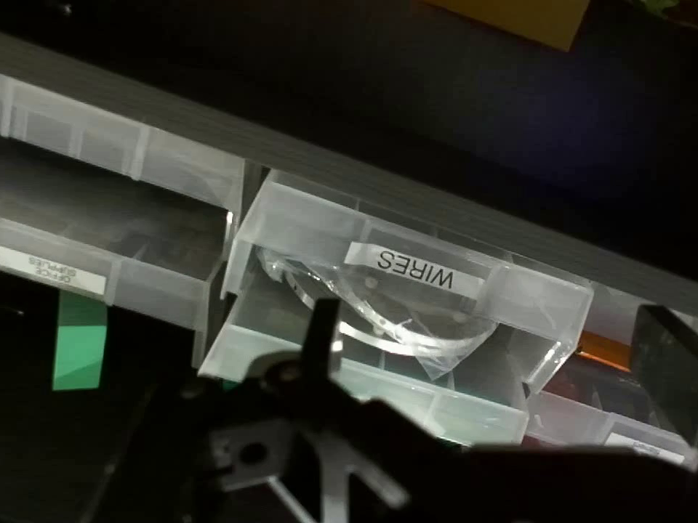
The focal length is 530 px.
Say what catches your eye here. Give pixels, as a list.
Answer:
- clear bag (425, 341)

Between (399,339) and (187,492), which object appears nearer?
(187,492)

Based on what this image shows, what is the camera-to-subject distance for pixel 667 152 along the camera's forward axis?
2.192 feet

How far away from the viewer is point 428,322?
382mm

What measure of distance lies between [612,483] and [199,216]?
524 millimetres

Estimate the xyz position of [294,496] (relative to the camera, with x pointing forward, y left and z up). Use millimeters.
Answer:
(110, 11, -48)

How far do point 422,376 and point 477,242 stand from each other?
0.123 meters

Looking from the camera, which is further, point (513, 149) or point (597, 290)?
point (513, 149)

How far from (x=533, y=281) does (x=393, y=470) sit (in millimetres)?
339

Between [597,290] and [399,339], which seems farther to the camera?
[597,290]

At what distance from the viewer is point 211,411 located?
10.3 centimetres

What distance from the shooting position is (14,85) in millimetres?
420

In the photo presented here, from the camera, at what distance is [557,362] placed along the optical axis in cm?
42.4

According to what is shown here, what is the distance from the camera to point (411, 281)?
399mm

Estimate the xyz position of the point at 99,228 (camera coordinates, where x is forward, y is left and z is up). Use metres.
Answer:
(0.486, 0.217, 0.029)

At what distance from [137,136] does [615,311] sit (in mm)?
420

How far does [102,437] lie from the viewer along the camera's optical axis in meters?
0.543

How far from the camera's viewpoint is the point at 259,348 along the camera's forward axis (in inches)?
16.60
